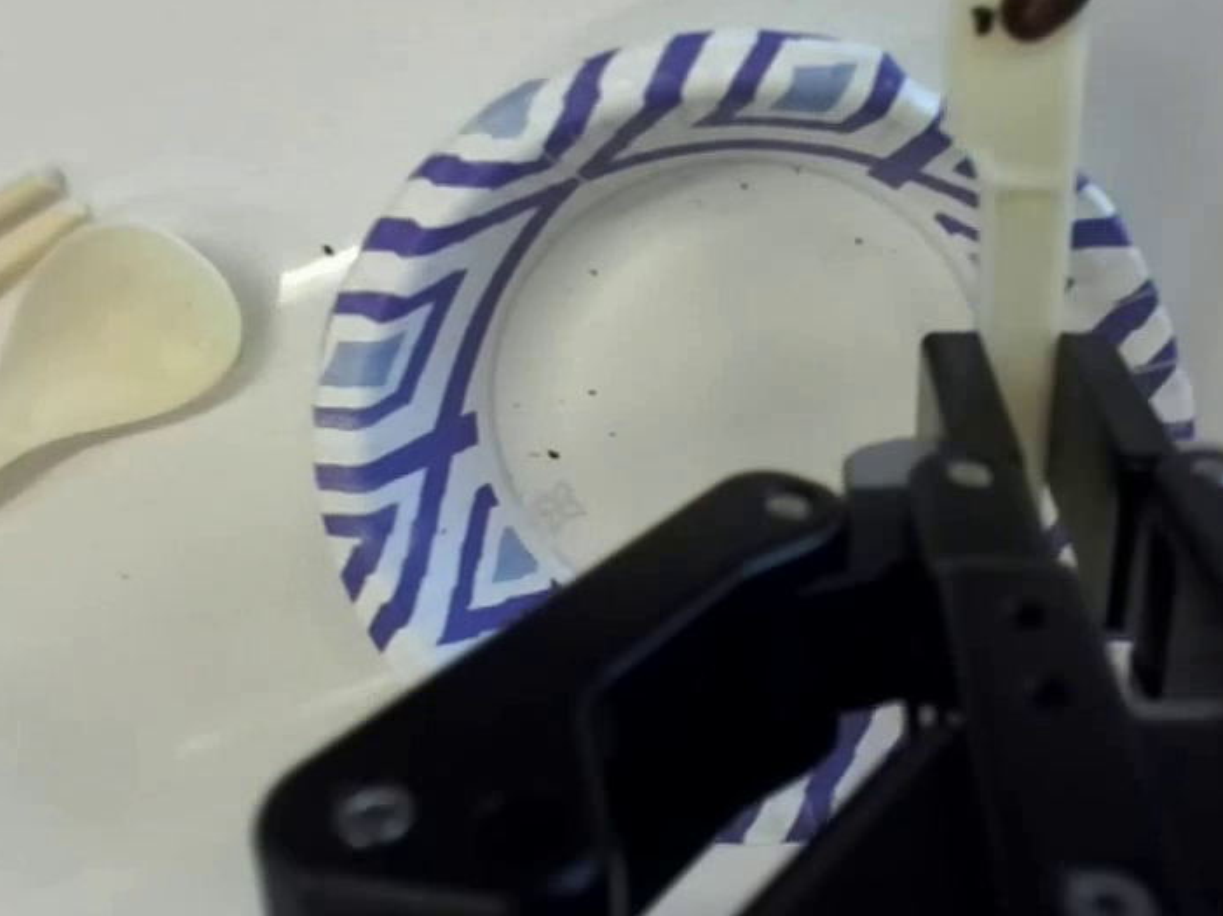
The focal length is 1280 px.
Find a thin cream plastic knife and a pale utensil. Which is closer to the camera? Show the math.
Thin cream plastic knife: pixel (1016, 81), depth ≈ 15.9 cm
Pale utensil: pixel (122, 342), depth ≈ 23.9 cm
Comparison: 15.9 < 23.9
Answer: thin cream plastic knife
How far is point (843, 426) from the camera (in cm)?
25.4
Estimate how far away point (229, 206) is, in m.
0.24
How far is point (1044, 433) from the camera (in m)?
0.17
